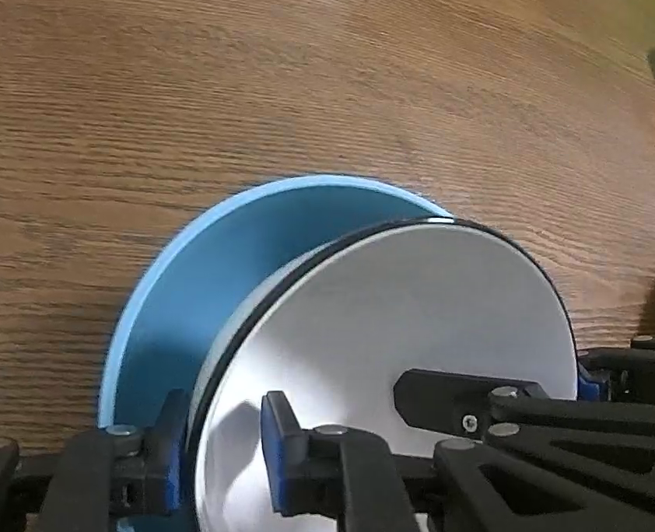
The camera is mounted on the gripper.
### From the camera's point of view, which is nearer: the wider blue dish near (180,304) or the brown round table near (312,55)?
wider blue dish

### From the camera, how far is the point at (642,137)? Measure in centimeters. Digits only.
42.9

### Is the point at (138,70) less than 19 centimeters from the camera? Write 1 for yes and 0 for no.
0

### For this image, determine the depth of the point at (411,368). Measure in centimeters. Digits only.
18.0

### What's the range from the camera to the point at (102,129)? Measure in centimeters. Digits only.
23.5

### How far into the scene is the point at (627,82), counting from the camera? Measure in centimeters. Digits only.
45.6

